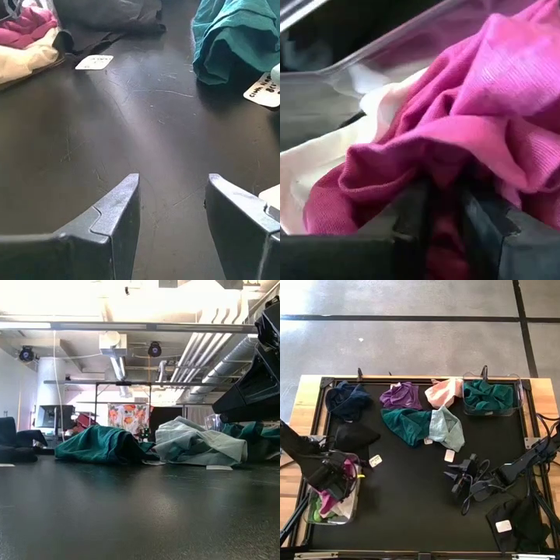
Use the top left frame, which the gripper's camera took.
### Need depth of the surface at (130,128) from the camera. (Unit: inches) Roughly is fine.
10 inches.

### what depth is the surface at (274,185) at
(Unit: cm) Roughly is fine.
17 centimetres.

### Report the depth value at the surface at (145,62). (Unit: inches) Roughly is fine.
13 inches.

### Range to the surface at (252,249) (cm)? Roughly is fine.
6 centimetres.

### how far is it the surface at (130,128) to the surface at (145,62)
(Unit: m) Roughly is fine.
0.13 metres.

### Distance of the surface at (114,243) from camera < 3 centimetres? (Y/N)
N.

